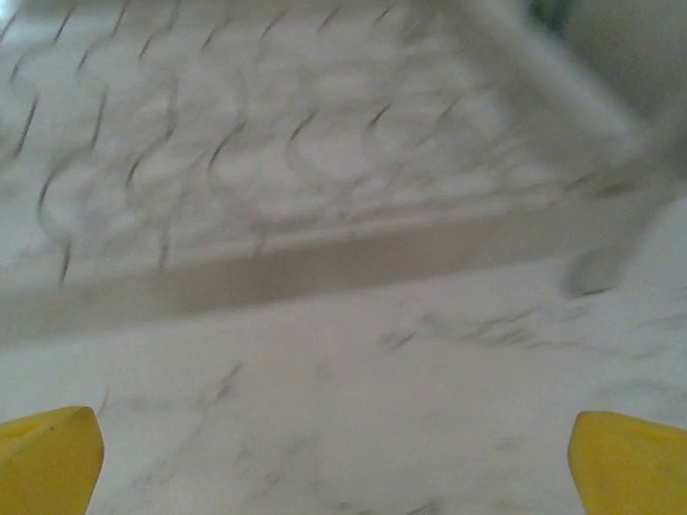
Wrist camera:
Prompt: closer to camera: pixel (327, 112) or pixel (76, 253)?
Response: pixel (76, 253)

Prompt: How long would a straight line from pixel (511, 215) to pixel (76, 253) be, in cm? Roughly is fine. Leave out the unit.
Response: 21

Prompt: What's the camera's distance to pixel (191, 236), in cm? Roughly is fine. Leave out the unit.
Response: 25

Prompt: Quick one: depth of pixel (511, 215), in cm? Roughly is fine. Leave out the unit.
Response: 18

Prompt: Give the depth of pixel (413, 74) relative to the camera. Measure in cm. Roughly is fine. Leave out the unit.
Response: 35

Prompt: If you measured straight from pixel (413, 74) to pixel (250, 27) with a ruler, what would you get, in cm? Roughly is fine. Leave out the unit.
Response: 14

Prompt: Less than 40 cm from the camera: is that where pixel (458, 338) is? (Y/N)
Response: Y.

